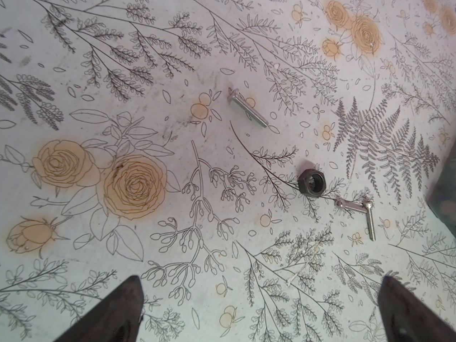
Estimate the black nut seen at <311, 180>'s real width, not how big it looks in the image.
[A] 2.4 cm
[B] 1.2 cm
[A] 2.4 cm

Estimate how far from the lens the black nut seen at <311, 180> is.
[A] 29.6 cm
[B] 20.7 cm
[B] 20.7 cm

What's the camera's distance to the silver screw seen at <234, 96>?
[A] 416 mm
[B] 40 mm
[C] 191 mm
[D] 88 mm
[C] 191 mm

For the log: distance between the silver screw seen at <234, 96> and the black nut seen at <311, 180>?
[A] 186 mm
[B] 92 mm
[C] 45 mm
[B] 92 mm

